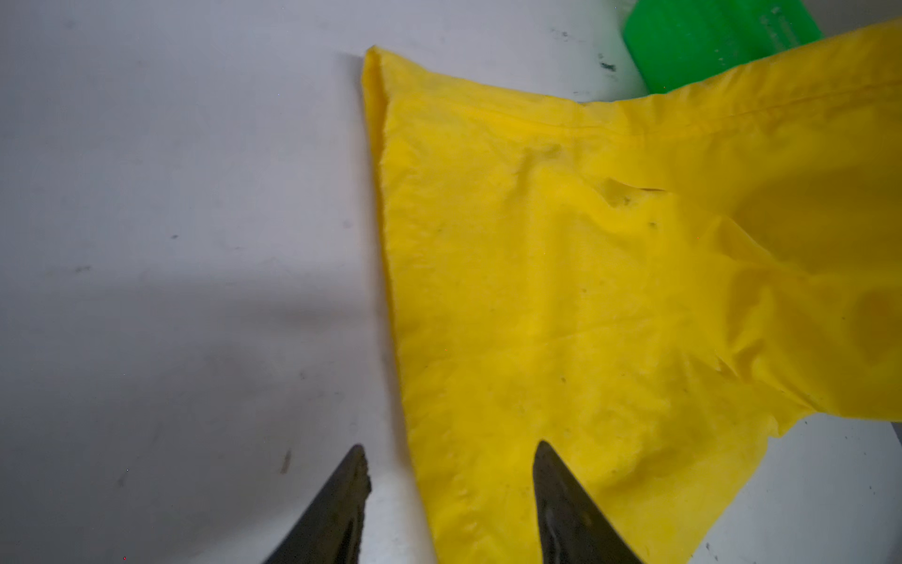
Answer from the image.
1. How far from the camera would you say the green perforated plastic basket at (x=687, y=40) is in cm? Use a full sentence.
The distance between the camera and the green perforated plastic basket comes out to 31.6 cm.
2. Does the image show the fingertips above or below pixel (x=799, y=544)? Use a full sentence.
In the image, the fingertips are above pixel (x=799, y=544).
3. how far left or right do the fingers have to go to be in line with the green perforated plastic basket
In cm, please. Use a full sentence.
The off-center distance of the green perforated plastic basket from the gripper centerline is 24.3 cm right.
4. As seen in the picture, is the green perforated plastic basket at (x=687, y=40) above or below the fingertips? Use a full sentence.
The green perforated plastic basket at (x=687, y=40) appears above the fingertips in the picture.
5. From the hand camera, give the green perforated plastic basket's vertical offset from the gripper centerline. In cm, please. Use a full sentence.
The up/down move of the end effector in its own frame that lines it up with the green perforated plastic basket is 14.2 cm up.
